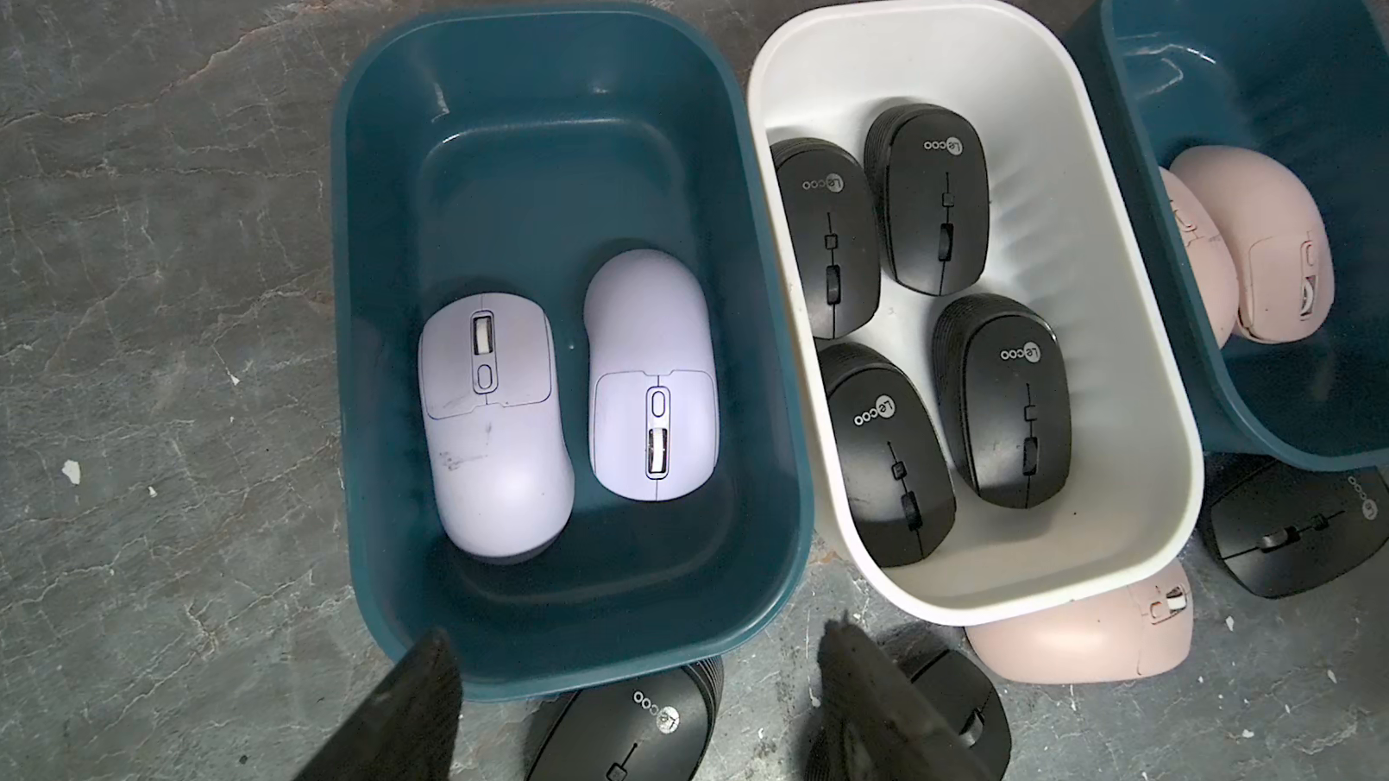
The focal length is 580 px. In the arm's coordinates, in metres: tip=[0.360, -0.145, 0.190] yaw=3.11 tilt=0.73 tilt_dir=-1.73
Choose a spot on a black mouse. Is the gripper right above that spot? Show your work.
Black mouse: at (922, 155)
Spot straight below the gripper: (599, 565)
Error right in the image: about 0.158 m
Error up in the image: about 0.184 m
Image right, in the arm's axes = (cos(yaw), sin(yaw)) = (cos(3.11), sin(3.11)) = (-1.000, 0.032)
Image up, in the arm's axes = (-sin(yaw), cos(yaw)) = (-0.032, -1.000)
Move = error right * image right + error up * image up = 0.158 * (-1.000, 0.032) + 0.184 * (-0.032, -1.000) = (-0.164, -0.179) m
Target = tip + move = (0.360, -0.145) + (-0.164, -0.179) = (0.196, -0.324) m
Distance to move = sqrt((-0.164)^2 + (-0.179)^2) = 0.243 m
Lined up (within 0.02 m)? 0.243 >= 0.02, so no
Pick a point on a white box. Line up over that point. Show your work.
White box: at (963, 54)
Spot straight below the gripper: (599, 565)
Error right in the image: about 0.178 m
Error up in the image: about 0.231 m
Image right, in the arm's axes = (cos(yaw), sin(yaw)) = (cos(3.11), sin(3.11)) = (-1.000, 0.032)
Image up, in the arm's axes = (-sin(yaw), cos(yaw)) = (-0.032, -1.000)
Move = error right * image right + error up * image up = 0.178 * (-1.000, 0.032) + 0.231 * (-0.032, -1.000) = (-0.185, -0.225) m
Target = tip + move = (0.360, -0.145) + (-0.185, -0.225) = (0.175, -0.370) m
Distance to move = sqrt((-0.185)^2 + (-0.225)^2) = 0.291 m
Lined up to begin with (within 0.02 m)? 0.291 >= 0.02, so no
